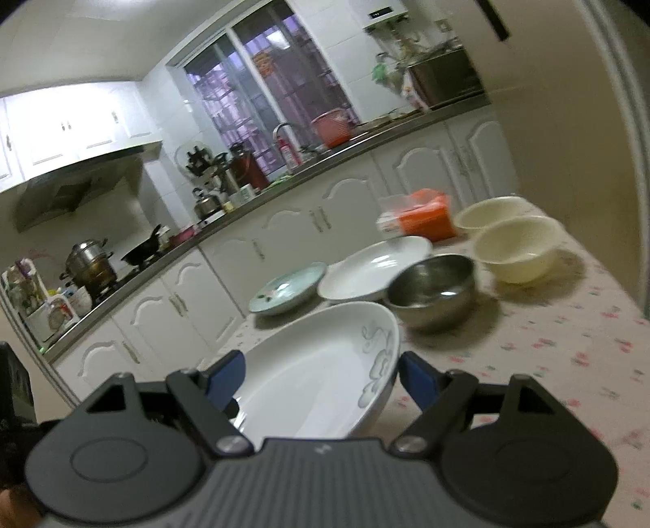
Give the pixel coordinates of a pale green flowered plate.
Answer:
(288, 288)

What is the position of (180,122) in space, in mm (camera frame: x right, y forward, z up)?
(-1007, 1708, 1123)

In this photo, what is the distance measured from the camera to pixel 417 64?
1.106 meters

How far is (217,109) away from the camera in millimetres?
1774

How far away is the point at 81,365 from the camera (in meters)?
0.842

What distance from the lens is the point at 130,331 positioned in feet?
3.607

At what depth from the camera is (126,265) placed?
4.982 feet

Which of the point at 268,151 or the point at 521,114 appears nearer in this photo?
the point at 521,114

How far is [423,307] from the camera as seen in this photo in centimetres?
25.1

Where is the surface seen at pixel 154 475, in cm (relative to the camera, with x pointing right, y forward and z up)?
(-3.5, 4.5, -3.8)

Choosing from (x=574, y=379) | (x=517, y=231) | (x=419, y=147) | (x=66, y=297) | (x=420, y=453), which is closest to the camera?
(x=420, y=453)

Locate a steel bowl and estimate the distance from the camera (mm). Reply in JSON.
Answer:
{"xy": [432, 288], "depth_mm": 309}

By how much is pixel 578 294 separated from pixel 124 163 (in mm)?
1999

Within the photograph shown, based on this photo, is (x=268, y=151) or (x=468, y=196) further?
(x=268, y=151)

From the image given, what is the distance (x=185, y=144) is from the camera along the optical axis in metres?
1.741

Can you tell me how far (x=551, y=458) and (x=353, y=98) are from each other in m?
1.881

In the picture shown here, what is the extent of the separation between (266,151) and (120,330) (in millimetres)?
1402

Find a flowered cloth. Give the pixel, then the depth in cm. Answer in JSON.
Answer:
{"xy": [548, 345], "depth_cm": 18.3}

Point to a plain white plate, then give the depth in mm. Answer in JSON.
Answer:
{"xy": [374, 267], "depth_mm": 461}

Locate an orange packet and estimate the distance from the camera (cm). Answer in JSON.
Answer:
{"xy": [422, 217], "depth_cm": 42.6}

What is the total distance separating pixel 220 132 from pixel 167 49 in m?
0.817

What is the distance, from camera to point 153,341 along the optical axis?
3.916 feet
